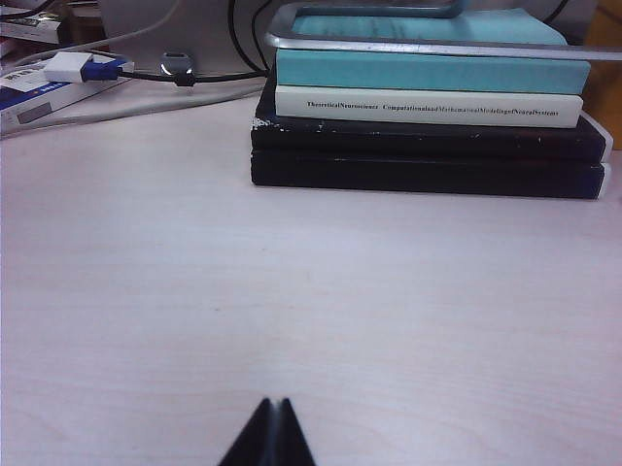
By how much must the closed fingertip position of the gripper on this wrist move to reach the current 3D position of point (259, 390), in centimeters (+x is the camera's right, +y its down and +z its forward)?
(-2.0, 4.4, 13.1)

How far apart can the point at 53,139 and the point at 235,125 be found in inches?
7.06

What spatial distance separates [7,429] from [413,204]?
0.983 feet

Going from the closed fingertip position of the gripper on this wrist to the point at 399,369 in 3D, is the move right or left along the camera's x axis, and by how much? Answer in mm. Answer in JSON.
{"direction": "right", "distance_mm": 54}

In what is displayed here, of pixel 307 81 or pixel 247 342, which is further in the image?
pixel 307 81

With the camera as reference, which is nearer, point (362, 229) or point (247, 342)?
point (247, 342)

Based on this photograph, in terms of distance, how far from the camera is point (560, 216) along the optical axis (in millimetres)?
357

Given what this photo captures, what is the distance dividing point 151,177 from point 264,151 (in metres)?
0.11

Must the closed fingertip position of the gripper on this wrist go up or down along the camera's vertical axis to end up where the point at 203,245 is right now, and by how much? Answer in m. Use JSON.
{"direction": "up", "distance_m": 0.027}

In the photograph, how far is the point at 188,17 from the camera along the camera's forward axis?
56.1cm

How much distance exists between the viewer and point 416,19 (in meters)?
0.46

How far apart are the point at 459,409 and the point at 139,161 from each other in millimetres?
340

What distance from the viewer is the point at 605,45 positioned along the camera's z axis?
0.42 meters

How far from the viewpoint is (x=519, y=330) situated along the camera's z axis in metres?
0.26

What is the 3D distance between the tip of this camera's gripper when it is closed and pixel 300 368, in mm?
146

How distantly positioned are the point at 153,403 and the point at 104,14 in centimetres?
53.7

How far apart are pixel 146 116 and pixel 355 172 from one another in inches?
10.33

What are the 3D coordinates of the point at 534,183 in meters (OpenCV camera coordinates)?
(0.182, -0.040, 0.371)

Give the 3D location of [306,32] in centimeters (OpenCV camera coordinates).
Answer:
(-0.9, -18.3, 40.8)

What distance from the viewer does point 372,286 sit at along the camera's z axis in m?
0.29

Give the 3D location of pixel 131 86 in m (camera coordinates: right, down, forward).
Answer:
(-0.234, -0.184, 0.563)

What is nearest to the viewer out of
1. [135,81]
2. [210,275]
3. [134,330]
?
[134,330]

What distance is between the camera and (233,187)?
37.9 centimetres

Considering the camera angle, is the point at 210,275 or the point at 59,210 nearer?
the point at 210,275

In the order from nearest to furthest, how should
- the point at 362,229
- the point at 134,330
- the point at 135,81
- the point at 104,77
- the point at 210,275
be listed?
the point at 134,330 < the point at 210,275 < the point at 362,229 < the point at 104,77 < the point at 135,81

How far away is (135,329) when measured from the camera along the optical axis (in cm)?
25.6

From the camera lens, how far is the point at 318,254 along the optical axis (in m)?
0.31
